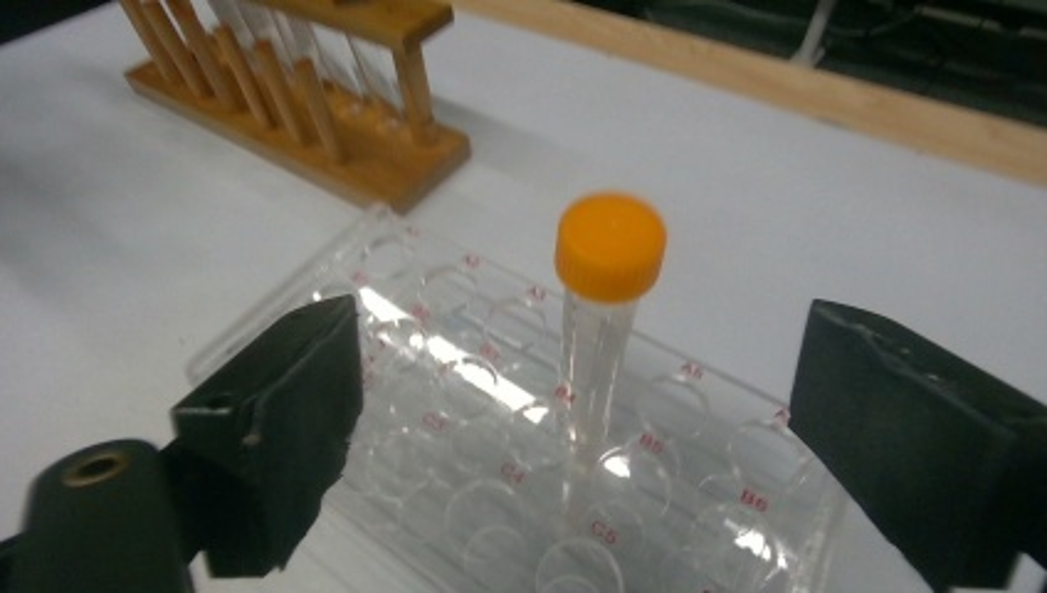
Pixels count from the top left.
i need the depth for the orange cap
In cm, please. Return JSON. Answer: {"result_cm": 10}
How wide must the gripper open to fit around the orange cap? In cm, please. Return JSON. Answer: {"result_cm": 2}
